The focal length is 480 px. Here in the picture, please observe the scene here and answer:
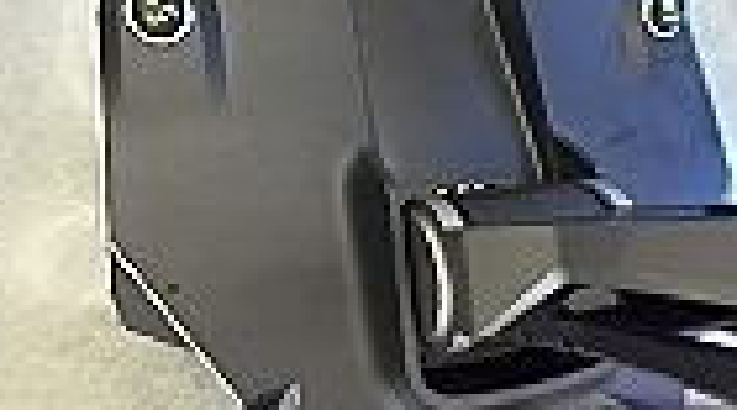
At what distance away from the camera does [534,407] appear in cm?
41.6

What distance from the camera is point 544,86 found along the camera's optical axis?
49.9cm

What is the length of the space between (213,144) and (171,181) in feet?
0.148

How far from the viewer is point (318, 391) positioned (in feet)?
1.244

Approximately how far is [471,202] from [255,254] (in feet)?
0.580

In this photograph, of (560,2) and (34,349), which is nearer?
(560,2)

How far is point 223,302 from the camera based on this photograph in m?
0.378

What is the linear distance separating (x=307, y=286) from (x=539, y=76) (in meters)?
0.324

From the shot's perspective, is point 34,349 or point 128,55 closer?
point 128,55

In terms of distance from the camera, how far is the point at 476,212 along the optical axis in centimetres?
35.5

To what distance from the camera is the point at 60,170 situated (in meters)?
0.648

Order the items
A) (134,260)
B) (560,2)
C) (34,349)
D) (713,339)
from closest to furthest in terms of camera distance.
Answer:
(713,339), (134,260), (560,2), (34,349)

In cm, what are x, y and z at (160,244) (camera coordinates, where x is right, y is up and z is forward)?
(-16.4, -3.1, 37.6)

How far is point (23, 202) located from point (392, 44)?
53.6 cm

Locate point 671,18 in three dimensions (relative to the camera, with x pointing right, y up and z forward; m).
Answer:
(0.343, 0.212, 0.540)

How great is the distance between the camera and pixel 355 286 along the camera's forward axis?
39.6 centimetres

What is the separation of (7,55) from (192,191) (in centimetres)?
45.9

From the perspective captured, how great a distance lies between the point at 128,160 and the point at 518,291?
0.309 meters

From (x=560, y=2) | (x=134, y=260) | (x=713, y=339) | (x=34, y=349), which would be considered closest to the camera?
(x=713, y=339)

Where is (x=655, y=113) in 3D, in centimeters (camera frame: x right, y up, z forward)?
(32.0, 10.3, 53.4)

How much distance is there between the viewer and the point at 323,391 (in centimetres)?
38.0

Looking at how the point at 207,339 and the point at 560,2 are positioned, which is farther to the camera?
the point at 560,2

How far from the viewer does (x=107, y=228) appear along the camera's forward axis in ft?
1.213
